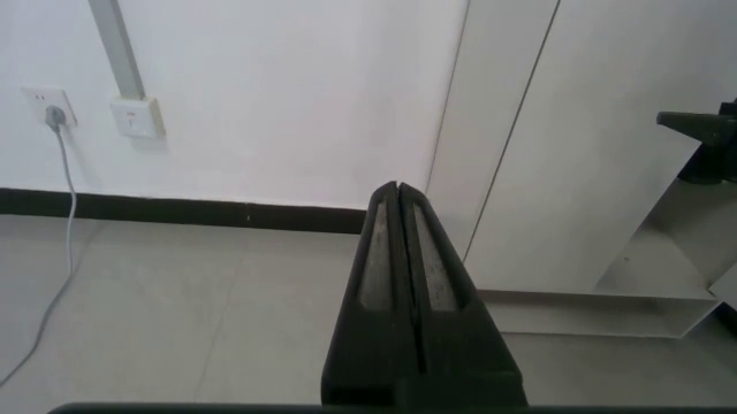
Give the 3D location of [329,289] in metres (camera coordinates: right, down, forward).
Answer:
(-0.065, 0.140, 0.667)

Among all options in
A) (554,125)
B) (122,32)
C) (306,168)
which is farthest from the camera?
(306,168)

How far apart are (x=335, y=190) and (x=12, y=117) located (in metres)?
0.537

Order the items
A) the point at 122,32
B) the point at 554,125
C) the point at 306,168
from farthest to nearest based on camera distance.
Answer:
the point at 306,168, the point at 122,32, the point at 554,125

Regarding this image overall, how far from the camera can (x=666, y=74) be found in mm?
386

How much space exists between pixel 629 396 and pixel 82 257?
96.1 cm

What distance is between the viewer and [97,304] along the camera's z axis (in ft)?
1.959

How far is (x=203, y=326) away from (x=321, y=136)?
36.8 cm

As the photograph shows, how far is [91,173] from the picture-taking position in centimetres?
65.5

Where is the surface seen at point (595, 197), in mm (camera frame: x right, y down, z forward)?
(301, -18, 482)

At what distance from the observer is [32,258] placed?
64.0cm

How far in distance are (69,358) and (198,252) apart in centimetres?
23.9

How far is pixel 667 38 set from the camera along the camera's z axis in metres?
0.364

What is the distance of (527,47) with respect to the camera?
35.6 cm

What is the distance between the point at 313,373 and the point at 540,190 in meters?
0.413

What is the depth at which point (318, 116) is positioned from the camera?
62.7cm

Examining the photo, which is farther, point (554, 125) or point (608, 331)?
point (608, 331)

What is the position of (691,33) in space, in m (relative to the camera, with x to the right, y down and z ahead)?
(0.323, -0.176, 0.363)

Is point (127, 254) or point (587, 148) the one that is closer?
point (587, 148)

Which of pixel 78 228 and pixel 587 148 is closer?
pixel 587 148

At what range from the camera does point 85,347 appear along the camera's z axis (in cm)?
54.8

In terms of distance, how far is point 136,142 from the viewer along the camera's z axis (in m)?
0.629

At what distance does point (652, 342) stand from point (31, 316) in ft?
3.471
